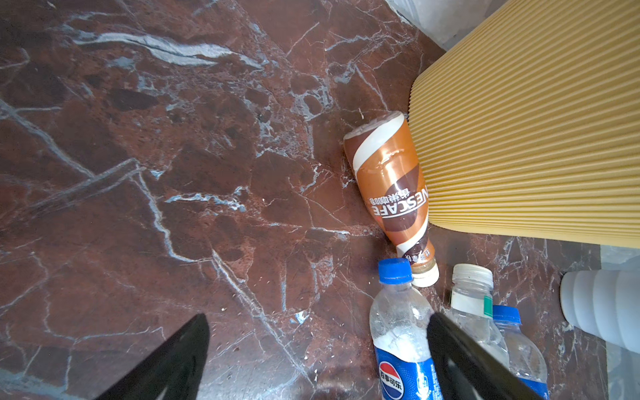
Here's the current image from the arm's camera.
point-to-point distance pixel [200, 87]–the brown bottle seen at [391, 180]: 17.1 cm
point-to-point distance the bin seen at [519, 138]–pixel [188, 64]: 26.1 cm
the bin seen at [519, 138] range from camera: 16.9 cm
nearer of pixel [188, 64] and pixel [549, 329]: pixel [188, 64]
